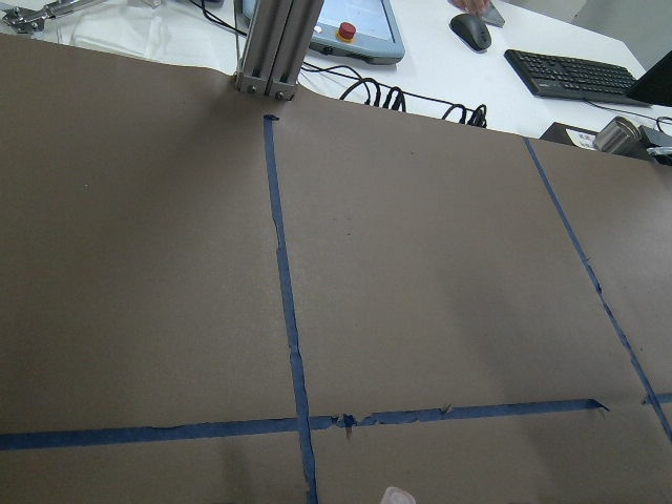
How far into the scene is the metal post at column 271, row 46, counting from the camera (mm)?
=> 513 millimetres.
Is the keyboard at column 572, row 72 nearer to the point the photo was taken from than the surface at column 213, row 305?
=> No.
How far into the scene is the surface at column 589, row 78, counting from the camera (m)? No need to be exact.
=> 1.16 metres.
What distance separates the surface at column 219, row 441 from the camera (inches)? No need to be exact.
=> 14 inches.
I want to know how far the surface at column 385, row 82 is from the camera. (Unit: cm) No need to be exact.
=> 87 centimetres.
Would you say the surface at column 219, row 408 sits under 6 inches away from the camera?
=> No.
